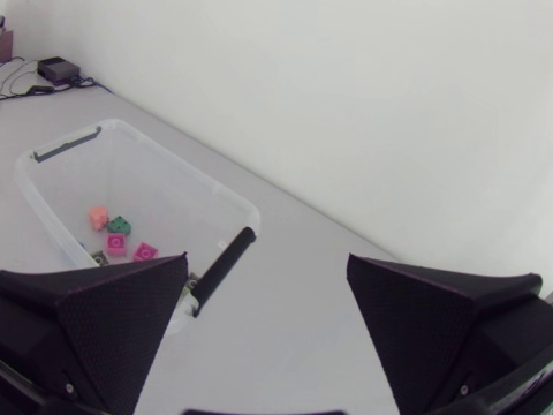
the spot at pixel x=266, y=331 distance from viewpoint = 38.6cm
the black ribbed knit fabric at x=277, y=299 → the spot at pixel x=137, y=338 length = Not in this picture
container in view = True
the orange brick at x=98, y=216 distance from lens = 36.6cm
